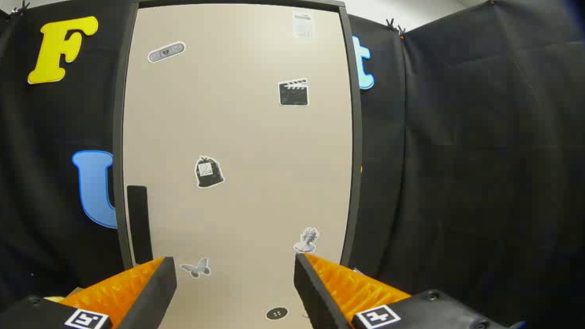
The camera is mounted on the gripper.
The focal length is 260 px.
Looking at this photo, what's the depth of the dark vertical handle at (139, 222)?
approximately 0.345 m
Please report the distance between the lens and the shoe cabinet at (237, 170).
approximately 0.380 m
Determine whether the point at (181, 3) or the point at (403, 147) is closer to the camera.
the point at (181, 3)
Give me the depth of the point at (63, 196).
approximately 0.626 m
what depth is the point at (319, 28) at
approximately 0.399 m
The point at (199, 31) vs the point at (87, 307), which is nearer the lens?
the point at (87, 307)
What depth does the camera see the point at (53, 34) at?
approximately 0.564 m
